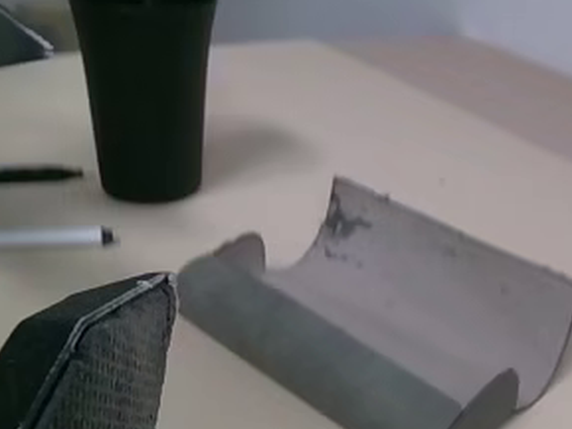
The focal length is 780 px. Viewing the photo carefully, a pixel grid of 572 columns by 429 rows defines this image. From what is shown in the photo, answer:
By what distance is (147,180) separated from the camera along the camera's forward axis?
0.447 metres

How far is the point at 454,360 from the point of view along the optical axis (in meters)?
0.320

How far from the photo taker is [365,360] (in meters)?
0.284

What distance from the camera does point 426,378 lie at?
30.1 centimetres

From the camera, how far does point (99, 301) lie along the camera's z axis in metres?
0.086

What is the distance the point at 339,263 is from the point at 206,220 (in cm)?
9.3

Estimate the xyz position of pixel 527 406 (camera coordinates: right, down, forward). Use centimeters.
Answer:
(9.6, 7.6, 29.9)

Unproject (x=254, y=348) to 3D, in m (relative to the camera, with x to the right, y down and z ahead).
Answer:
(-0.012, 0.054, 0.313)

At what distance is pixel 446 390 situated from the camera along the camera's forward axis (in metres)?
0.294

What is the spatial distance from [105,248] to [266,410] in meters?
0.150

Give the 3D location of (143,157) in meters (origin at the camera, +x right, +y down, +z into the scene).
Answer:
(-0.077, -0.031, 0.439)

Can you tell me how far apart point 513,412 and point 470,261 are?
0.078m

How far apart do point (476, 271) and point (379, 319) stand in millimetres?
49

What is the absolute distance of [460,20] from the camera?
2.750 feet

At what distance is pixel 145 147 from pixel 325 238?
0.114 metres

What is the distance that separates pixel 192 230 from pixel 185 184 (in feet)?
0.130

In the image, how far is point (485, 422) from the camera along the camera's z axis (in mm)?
279

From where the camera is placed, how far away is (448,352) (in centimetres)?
32.8
